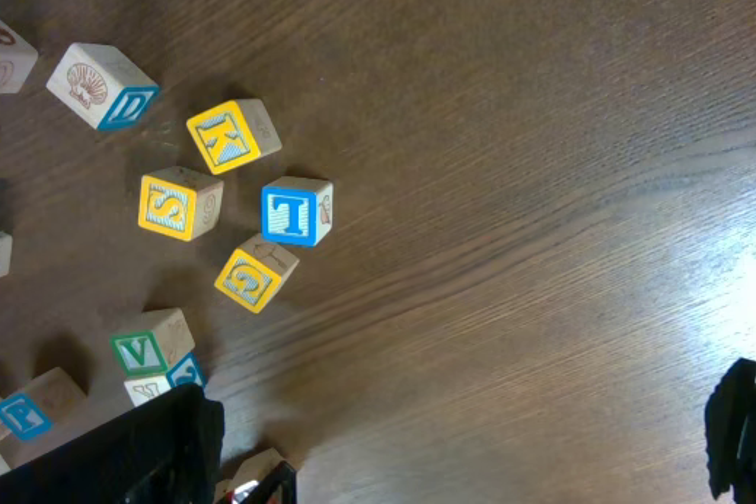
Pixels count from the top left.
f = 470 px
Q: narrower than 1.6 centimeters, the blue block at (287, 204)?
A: no
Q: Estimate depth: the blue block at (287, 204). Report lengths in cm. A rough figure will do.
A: 25 centimeters
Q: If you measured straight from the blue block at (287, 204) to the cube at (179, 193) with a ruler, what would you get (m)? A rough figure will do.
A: 0.06 meters
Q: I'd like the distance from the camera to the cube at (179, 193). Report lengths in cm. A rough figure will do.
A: 25 centimeters
